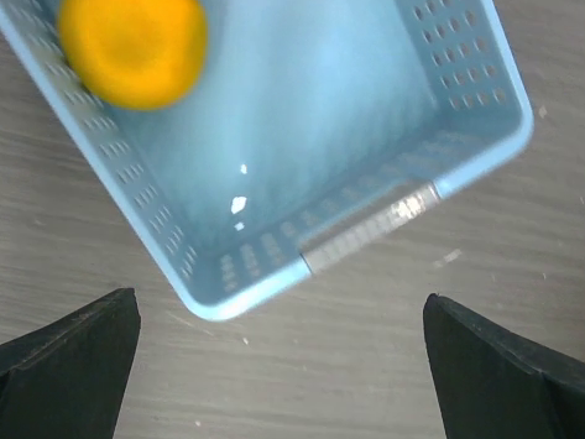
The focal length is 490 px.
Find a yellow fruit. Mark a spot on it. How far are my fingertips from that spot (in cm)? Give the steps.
Where the fingertips would meet: pixel (280, 300), depth ≈ 14.9 cm
Yellow fruit: pixel (131, 24), depth ≈ 23.7 cm
Forward = object depth - fingertip depth = 23.7 - 14.9 = 8.8 cm
Right of the fingertips ≈ -7.4 cm
Down from the fingertips ≈ -12.6 cm
Total distance = √(forward² + right² + down²) = √(8.8² + (-7.4)² + (-12.6)²) = 17.1 cm
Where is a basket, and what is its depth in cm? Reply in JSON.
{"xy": [349, 104], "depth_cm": 32.1}
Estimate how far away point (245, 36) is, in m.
0.30
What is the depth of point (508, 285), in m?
0.37
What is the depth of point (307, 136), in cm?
32.2
